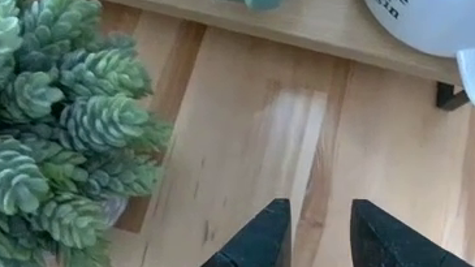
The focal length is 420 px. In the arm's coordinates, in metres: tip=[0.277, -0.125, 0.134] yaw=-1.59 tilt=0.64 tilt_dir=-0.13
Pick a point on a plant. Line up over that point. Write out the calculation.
Plant: at (14, 134)
Spot straight below the gripper: (286, 247)
Gap right in the picture ≈ -0.103 m
Gap up in the picture ≈ 0.032 m
Picture right, in the arm's axes = (cos(yaw), sin(yaw)) = (cos(-1.59), sin(-1.59)) = (-0.019, -1.000)
Picture up, in the arm's axes = (-sin(yaw), cos(yaw)) = (1.000, -0.019)
Move = gap right × picture right + gap up × picture up = -0.103 × (-0.019, -1.000) + 0.032 × (1.000, -0.019) = (0.034, 0.102) m
Goal = tip + move = (0.277, -0.125) + (0.034, 0.102) = (0.311, -0.023) m
Length of the move = √(0.034² + 0.102²) = 0.108 m
Already lined up (within 0.02 m)? 0.108 ≥ 0.02, so no
